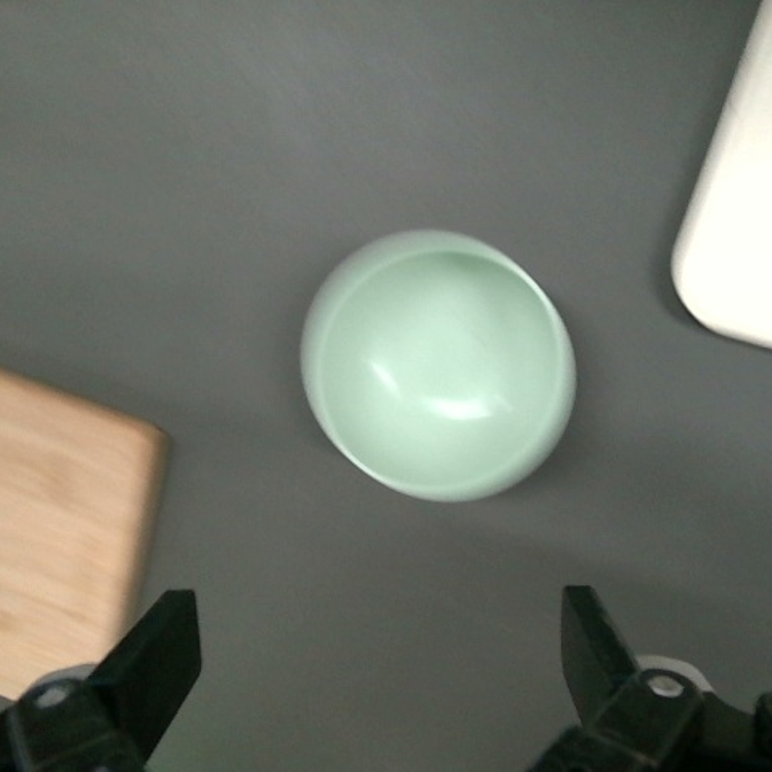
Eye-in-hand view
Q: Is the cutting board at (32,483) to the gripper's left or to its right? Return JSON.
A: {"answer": "left"}
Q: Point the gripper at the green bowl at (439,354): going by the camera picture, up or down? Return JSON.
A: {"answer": "up"}
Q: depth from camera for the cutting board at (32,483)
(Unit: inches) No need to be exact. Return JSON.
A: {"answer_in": 16}
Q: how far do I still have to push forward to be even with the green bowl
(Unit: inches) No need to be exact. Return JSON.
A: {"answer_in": 8}
